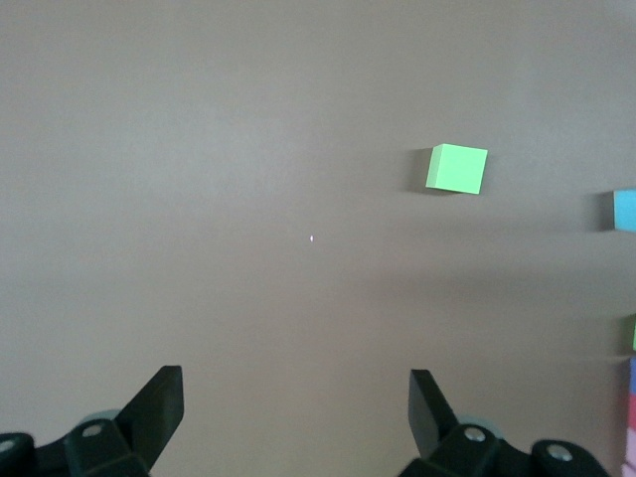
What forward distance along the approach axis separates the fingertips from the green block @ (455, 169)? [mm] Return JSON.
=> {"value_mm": 374}
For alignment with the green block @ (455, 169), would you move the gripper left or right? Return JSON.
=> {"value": "right"}
